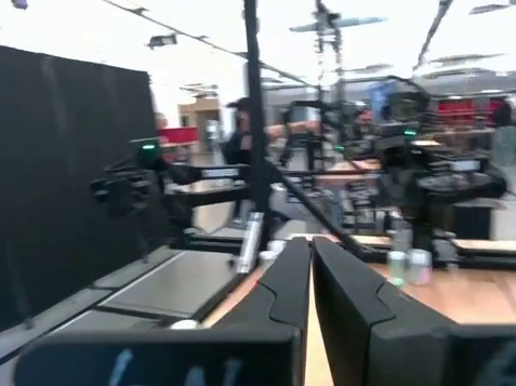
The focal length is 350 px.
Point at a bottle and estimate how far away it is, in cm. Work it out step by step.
Position in the image: (419, 255)
Opposite edges: (419, 249), (419, 284)
Span in pixels = 284 − 249 = 35 px
Real span ≈ 6.8 cm
Depth = focal length × real span / span in pixels = 350 × 6.8 / 35 = 68.0 cm
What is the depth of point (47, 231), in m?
2.364
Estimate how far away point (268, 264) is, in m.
0.706
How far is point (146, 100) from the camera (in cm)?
318.3
